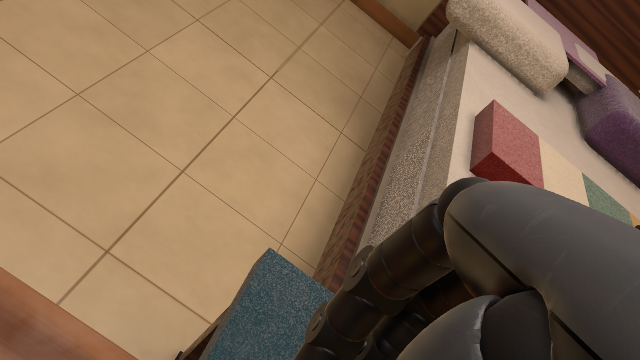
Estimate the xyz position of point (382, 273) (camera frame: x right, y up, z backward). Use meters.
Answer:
(0.019, -0.028, -0.156)

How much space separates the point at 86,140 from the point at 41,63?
0.330 m

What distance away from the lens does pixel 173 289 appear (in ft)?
4.835

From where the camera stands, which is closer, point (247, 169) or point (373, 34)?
point (247, 169)

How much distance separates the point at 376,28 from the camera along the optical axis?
356.4cm

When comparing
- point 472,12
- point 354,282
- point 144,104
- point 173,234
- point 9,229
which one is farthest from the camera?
point 472,12

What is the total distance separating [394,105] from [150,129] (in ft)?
3.297

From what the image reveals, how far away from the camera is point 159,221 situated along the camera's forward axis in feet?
5.211

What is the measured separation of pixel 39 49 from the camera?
5.705ft

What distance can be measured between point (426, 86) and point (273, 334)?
4.872ft

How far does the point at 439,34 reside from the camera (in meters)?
2.806

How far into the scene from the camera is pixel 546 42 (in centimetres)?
203.6

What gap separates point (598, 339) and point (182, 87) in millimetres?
2083

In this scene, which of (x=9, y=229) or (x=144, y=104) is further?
(x=144, y=104)

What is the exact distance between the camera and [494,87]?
6.183ft

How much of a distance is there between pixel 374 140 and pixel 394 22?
70.96 inches

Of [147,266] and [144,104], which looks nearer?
[147,266]

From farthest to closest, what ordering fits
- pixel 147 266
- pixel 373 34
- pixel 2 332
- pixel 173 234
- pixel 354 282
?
1. pixel 373 34
2. pixel 173 234
3. pixel 147 266
4. pixel 2 332
5. pixel 354 282

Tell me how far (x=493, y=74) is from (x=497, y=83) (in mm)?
58

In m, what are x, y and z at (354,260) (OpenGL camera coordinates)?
(0.012, -0.027, -0.176)

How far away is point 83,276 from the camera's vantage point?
135.0cm

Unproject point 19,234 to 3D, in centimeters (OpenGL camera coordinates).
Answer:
(-76.2, -13.8, -132.3)

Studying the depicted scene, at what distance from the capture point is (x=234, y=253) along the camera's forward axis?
5.499ft
